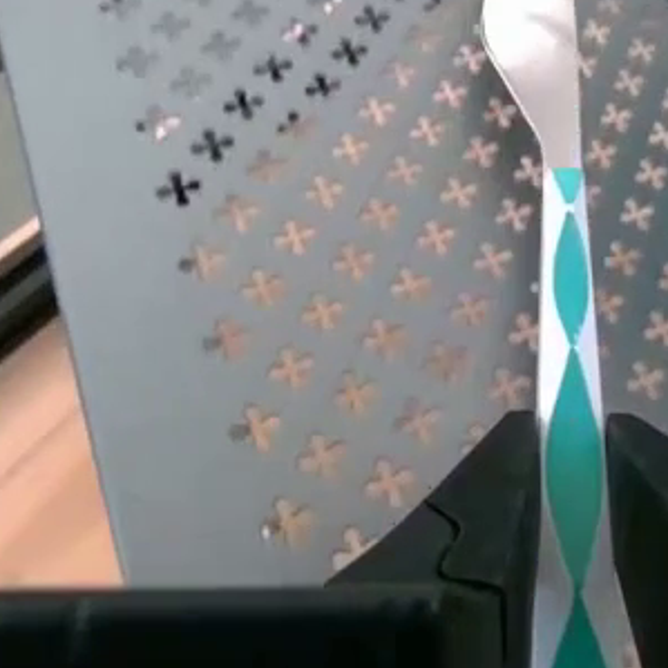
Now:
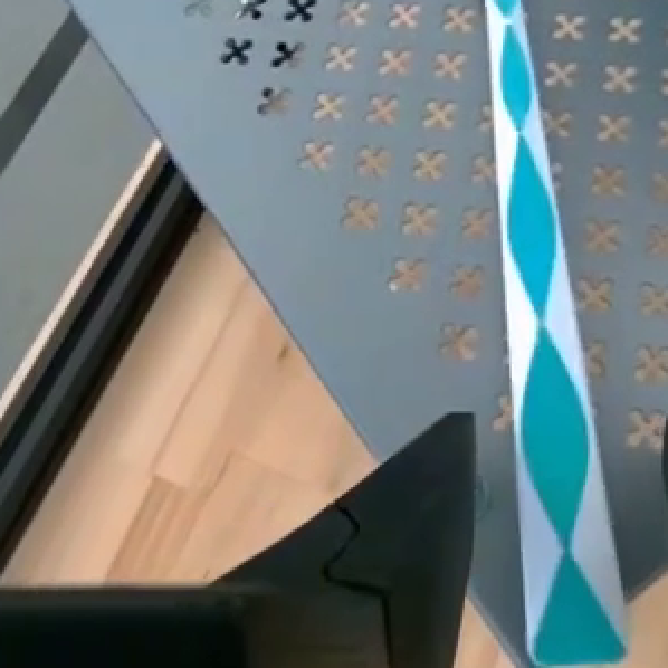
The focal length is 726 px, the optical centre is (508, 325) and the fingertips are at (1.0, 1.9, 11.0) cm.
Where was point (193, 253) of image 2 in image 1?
[36, 349]
